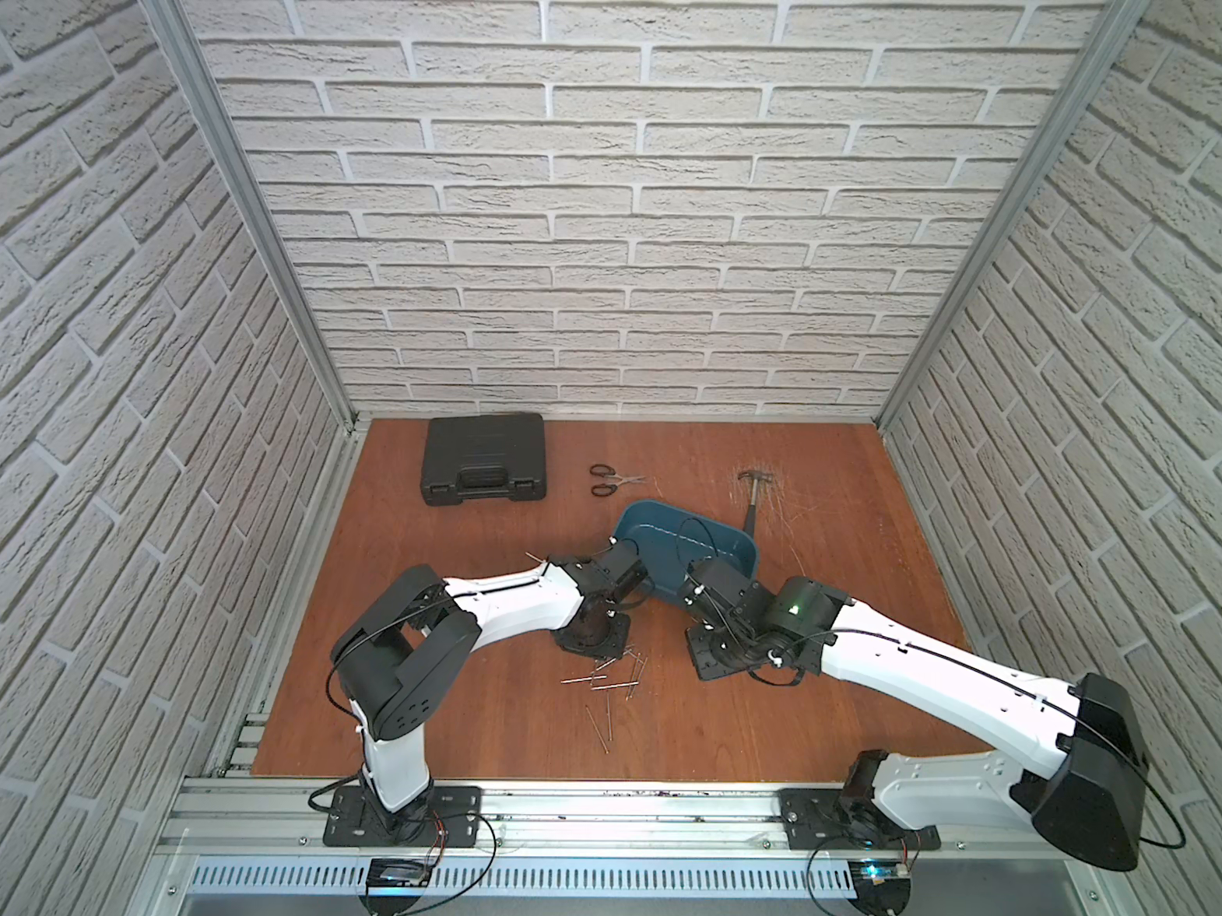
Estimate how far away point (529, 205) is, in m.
0.911
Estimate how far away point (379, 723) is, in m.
0.469
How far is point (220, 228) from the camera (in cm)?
83.7
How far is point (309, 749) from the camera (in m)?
0.816
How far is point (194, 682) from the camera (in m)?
0.794
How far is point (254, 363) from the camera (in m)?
0.927
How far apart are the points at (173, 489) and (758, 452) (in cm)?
100.5
